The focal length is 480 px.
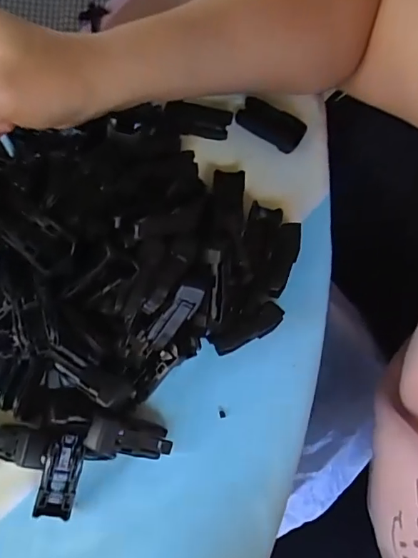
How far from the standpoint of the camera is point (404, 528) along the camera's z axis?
9.30 inches

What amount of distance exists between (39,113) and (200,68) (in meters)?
0.10

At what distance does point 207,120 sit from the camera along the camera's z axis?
0.33 metres

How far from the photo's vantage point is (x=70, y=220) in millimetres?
229

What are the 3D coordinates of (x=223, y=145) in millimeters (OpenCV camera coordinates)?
(11, -90, 340)

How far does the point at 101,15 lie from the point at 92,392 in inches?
11.34

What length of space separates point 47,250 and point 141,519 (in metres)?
0.17

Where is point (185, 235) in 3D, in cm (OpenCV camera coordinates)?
(-1.2, -2.1, 25.9)

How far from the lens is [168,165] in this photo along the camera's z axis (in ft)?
1.01

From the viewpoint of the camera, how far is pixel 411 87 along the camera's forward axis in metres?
0.32

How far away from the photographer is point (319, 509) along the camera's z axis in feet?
1.41

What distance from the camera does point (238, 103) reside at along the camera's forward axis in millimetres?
349

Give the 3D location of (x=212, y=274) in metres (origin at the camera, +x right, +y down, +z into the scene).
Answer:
(0.002, -0.001, 0.266)

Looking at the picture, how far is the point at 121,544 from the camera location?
0.27 meters

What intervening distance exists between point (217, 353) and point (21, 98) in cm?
17.1

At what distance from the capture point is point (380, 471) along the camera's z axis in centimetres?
28.8
